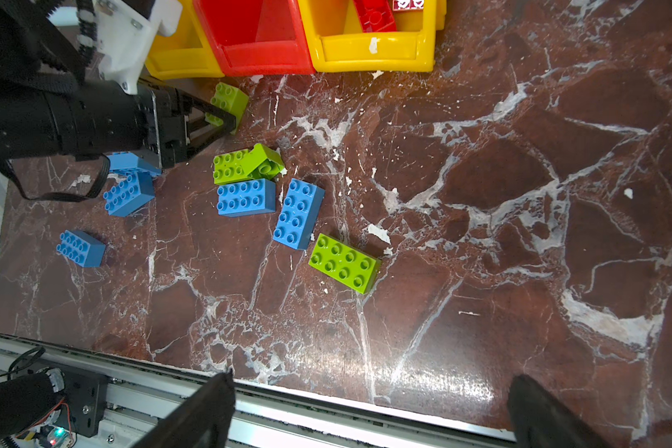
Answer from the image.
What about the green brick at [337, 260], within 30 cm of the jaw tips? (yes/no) yes
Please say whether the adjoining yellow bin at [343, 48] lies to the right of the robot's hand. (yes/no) no
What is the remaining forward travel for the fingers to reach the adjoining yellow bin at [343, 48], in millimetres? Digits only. 244
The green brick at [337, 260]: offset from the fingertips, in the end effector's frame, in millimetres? left 26, down 59, forward 163
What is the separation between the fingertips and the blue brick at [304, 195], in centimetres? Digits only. 21.4
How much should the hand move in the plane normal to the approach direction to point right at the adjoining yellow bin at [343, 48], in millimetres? left 19, up 110
